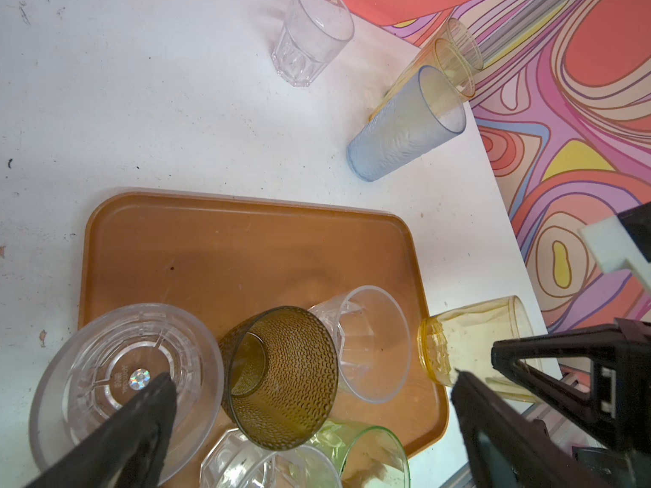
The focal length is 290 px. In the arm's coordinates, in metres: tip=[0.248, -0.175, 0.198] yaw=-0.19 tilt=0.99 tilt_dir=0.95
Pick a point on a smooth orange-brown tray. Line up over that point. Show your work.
Smooth orange-brown tray: at (227, 258)
Where the gripper would land: (229, 379)
Error right in the picture: about 0.019 m
Error up in the picture: about 0.094 m
Picture right, in the arm's axes = (cos(yaw), sin(yaw)) = (cos(-0.19), sin(-0.19)) = (0.982, -0.189)
Picture up, in the arm's axes = (-sin(yaw), cos(yaw)) = (0.189, 0.982)
Move = error right * picture right + error up * picture up = 0.019 * (0.982, -0.189) + 0.094 * (0.189, 0.982) = (0.036, 0.089) m
Goal = tip + move = (0.248, -0.175) + (0.036, 0.089) = (0.284, -0.086) m
Distance to move = sqrt(0.036^2 + 0.089^2) = 0.096 m
Lined up before the move (within 0.02 m)? 0.096 >= 0.02, so no
